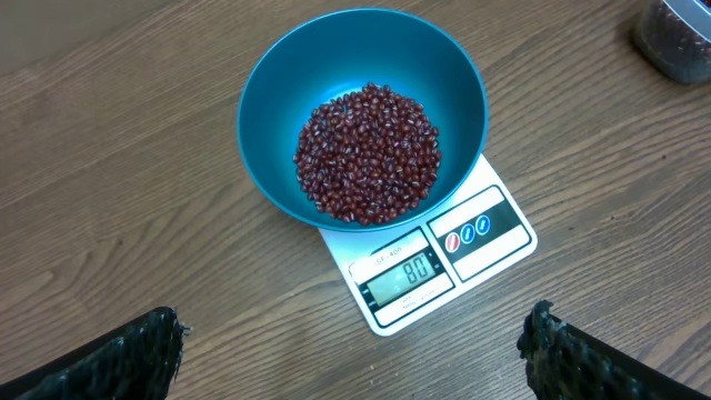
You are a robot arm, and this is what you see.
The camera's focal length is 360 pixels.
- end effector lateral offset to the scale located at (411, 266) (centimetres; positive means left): -4.4
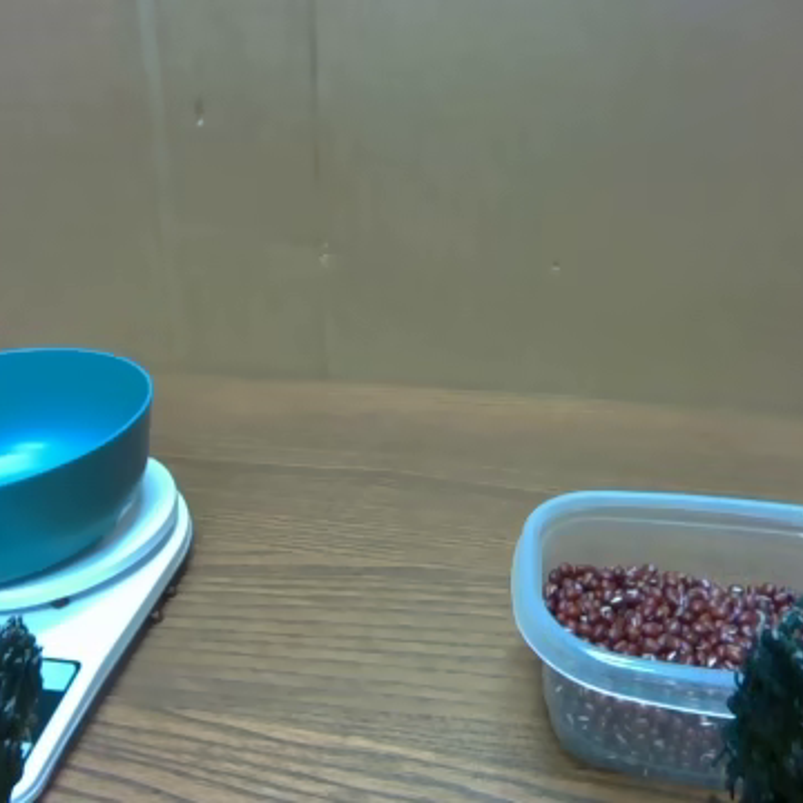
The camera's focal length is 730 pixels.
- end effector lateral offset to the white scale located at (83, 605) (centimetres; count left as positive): 15.0
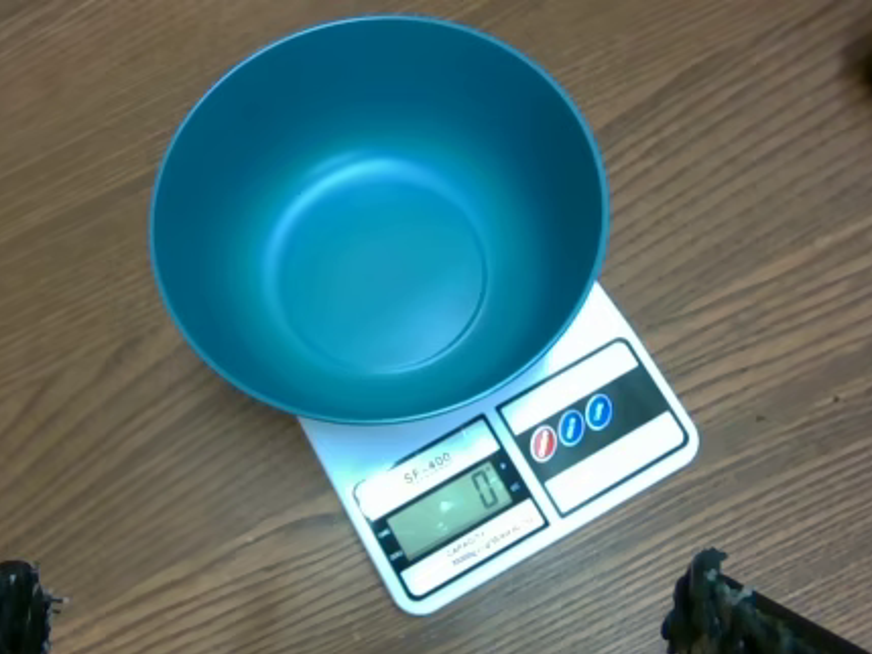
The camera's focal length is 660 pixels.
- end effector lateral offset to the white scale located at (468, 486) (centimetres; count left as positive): -4.4
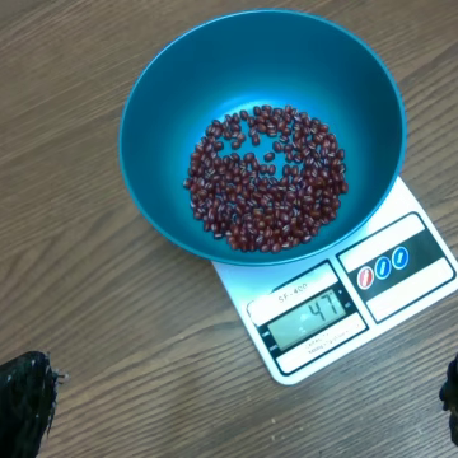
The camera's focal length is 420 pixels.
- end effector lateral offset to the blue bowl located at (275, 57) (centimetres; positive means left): -1.4
